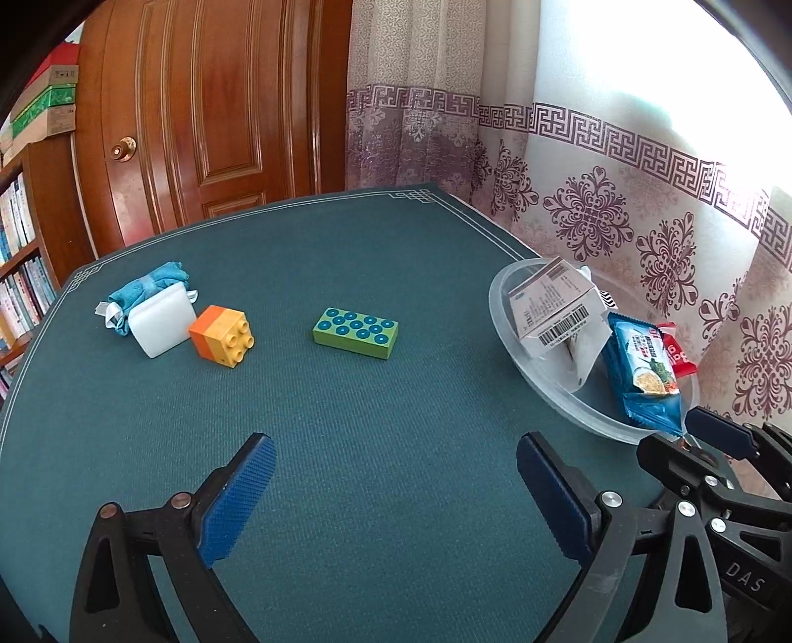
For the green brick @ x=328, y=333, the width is 31 millimetres.
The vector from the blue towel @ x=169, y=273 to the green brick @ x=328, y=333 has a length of 195 millimetres.
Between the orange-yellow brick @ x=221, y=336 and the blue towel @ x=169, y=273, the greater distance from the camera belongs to the blue towel.
